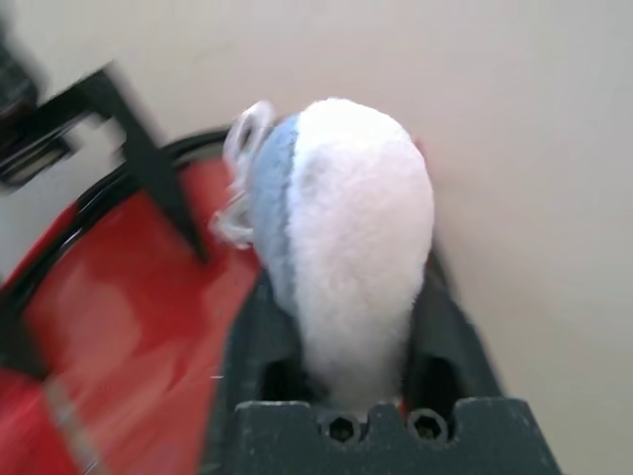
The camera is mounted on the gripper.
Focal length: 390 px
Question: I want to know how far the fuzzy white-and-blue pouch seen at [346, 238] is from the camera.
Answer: about 8.8 centimeters

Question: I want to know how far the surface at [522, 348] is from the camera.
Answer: about 15.7 centimeters

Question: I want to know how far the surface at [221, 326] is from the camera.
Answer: about 15.6 centimeters

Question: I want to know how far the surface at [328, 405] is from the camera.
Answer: about 9.1 centimeters

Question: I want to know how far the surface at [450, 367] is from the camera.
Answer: about 7.9 centimeters

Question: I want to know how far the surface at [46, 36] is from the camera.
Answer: about 22.4 centimeters

